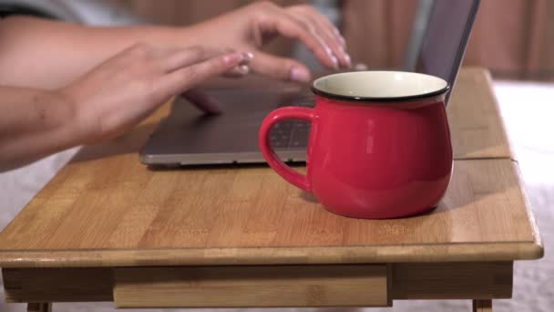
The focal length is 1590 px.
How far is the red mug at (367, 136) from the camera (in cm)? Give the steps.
Edges: (258, 145), (451, 145)
Physical span: about 12.0 cm
Span in pixels = 451 - 258 = 193 px
Depth = focal length * physical span / span in pixels = 1590 * 12.0 / 193 = 98.9 cm
